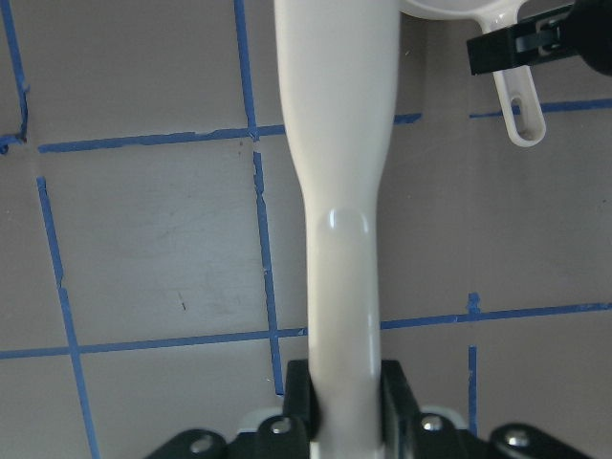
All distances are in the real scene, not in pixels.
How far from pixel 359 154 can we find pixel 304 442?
0.083m

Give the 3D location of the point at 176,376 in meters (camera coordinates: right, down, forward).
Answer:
(-0.161, 0.177, 0.542)

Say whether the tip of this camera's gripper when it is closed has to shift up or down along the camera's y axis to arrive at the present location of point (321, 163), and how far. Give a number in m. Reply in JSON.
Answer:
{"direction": "up", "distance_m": 0.079}

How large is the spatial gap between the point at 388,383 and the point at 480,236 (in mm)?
411

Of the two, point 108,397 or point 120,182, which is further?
point 108,397

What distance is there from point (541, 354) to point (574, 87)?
31.4 centimetres

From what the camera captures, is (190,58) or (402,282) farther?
(402,282)

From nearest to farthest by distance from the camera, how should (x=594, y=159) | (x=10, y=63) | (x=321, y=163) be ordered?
1. (x=321, y=163)
2. (x=10, y=63)
3. (x=594, y=159)

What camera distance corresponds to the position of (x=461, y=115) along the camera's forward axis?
0.482m

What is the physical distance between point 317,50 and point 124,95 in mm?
404

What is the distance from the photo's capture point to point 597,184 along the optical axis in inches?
19.71

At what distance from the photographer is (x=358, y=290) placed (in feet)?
0.456

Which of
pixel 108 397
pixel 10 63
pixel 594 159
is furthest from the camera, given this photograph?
pixel 108 397

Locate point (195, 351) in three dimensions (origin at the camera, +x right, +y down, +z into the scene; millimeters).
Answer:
(-136, 145, 536)

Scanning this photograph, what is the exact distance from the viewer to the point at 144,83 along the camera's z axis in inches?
18.52

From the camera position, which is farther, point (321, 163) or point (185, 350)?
point (185, 350)

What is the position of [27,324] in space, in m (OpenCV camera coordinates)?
(-0.334, 0.111, 0.525)

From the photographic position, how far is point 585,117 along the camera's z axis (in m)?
0.485

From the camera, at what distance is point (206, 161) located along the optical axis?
489 mm

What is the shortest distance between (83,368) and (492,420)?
0.513m

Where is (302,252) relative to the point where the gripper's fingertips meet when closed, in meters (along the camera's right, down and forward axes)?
(-0.019, -0.032, 0.352)

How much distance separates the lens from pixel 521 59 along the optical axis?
29.9cm

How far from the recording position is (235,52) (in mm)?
466

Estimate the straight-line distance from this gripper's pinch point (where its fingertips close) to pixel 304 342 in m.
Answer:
0.385

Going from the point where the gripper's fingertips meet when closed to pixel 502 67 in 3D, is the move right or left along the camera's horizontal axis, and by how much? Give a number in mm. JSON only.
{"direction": "right", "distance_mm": 122}

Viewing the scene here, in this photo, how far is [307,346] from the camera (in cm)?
53.8
